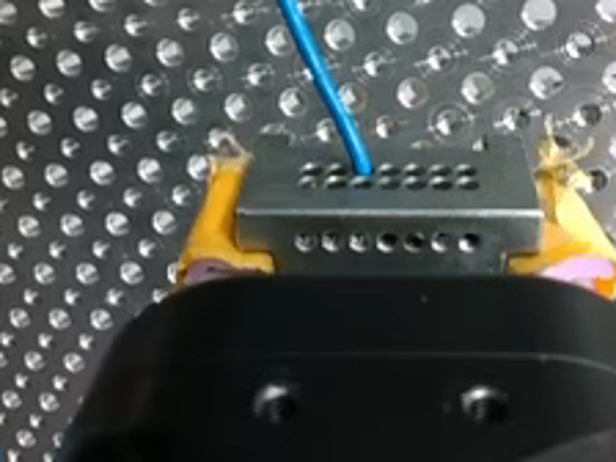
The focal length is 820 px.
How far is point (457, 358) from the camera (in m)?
0.08
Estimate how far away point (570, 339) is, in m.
0.08
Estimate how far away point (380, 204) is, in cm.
11.6
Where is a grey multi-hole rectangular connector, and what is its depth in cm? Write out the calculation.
Position in the image: (441, 215)
Edges: (240, 206), (537, 206)
Span in the image = 537 − 240 = 297 px
Real span ≈ 4.3 cm
Distance = focal length × real span / span in the image = 820 × 4.3 / 297 = 11.9 cm
